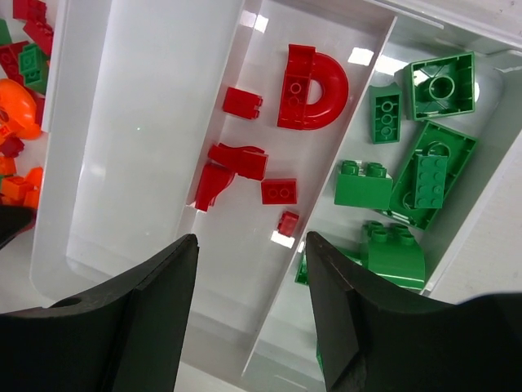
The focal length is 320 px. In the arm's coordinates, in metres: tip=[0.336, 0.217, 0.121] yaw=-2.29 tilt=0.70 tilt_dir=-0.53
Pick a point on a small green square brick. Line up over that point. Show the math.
Small green square brick: at (430, 167)
Where the gripper would land: (272, 205)
Error right in the picture ≈ 0.095 m
Error up in the picture ≈ 0.028 m
Picture right, in the arm's axes = (cos(yaw), sin(yaw)) = (cos(-2.29), sin(-2.29)) = (-0.659, -0.752)
Picture up, in the arm's axes = (-sin(yaw), cos(yaw)) = (0.752, -0.659)
Move = error right × picture right + error up × picture up = 0.095 × (-0.659, -0.752) + 0.028 × (0.752, -0.659) = (-0.042, -0.090) m
New position = tip + move = (0.336, 0.217) + (-0.042, -0.090) = (0.294, 0.127) m
Distance to move = √((-0.042)² + (-0.090)²) = 0.099 m
Lined up before the move (within 0.02 m)? 0.099 ≥ 0.02, so no
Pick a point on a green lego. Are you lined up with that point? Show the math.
Green lego: at (385, 98)
Where the gripper would land: (272, 205)
Error right in the picture ≈ 0.068 m
Error up in the picture ≈ 0.068 m
Picture right, in the arm's axes = (cos(yaw), sin(yaw)) = (cos(-2.29), sin(-2.29)) = (-0.659, -0.752)
Picture up, in the arm's axes = (-sin(yaw), cos(yaw)) = (0.752, -0.659)
Move = error right × picture right + error up × picture up = 0.068 × (-0.659, -0.752) + 0.068 × (0.752, -0.659) = (0.006, -0.096) m
New position = tip + move = (0.336, 0.217) + (0.006, -0.096) = (0.342, 0.121) m
Distance to move = √(0.006² + (-0.096)²) = 0.096 m
Lined up (within 0.02 m)? 0.096 ≥ 0.02, so no
